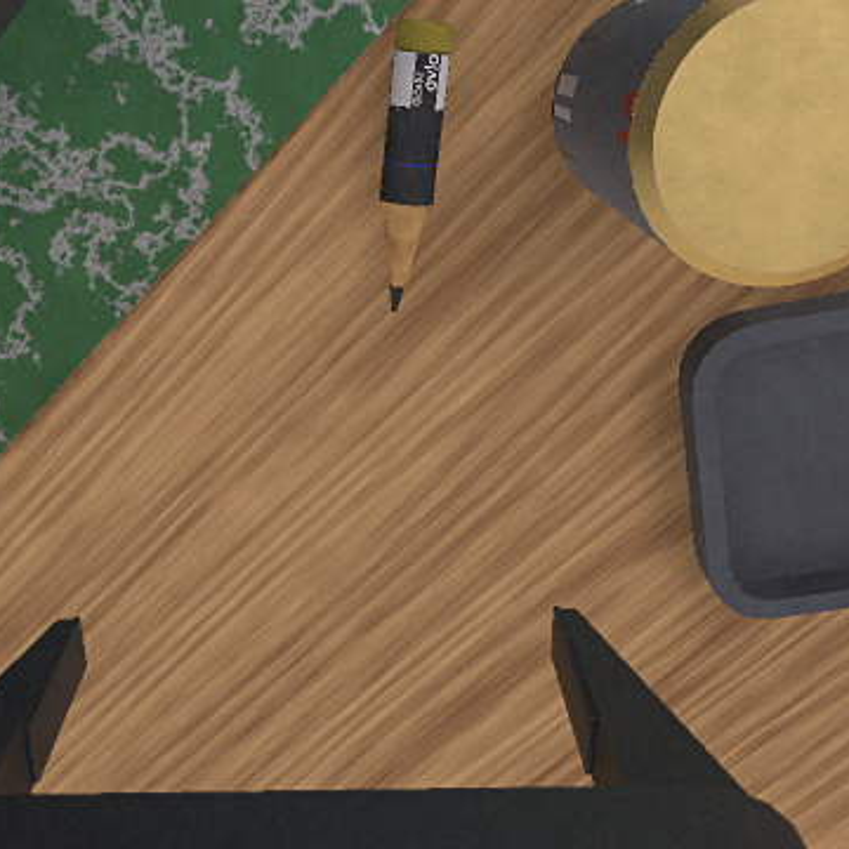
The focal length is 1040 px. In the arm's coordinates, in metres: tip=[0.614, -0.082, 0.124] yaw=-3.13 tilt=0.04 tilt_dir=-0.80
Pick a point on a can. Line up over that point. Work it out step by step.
Can: at (755, 128)
Going straight down, the gripper lands at: (354, 314)
Offset right in the image ~ 0.090 m
Offset up in the image ~ 0.068 m
Image right, in the arm's axes = (cos(yaw), sin(yaw)) = (cos(-3.13), sin(-3.13)) = (-1.000, -0.012)
Image up, in the arm's axes = (-sin(yaw), cos(yaw)) = (0.012, -1.000)
Move = offset right * image right + offset up * image up = 0.090 * (-1.000, -0.012) + 0.068 * (0.012, -1.000) = (-0.089, -0.069) m
Target = tip + move = (0.614, -0.082) + (-0.089, -0.069) = (0.525, -0.151) m
Distance to move = sqrt((-0.089)**2 + (-0.069)**2) = 0.113 m
Lined up already (within 0.02 m)? 0.113 >= 0.02, so no
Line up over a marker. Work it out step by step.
Marker: at (413, 140)
Going straight down, the gripper lands at: (354, 314)
Offset right in the image ~ 0.021 m
Offset up in the image ~ 0.059 m
Image right, in the arm's axes = (cos(yaw), sin(yaw)) = (cos(-3.13), sin(-3.13)) = (-1.000, -0.012)
Image up, in the arm's axes = (-sin(yaw), cos(yaw)) = (0.012, -1.000)
Move = offset right * image right + offset up * image up = 0.021 * (-1.000, -0.012) + 0.059 * (0.012, -1.000) = (-0.020, -0.059) m
Target = tip + move = (0.614, -0.082) + (-0.020, -0.059) = (0.594, -0.141) m
Distance to move = sqrt((-0.020)**2 + (-0.059)**2) = 0.062 m
Lined up already (within 0.02 m)? 0.062 >= 0.02, so no
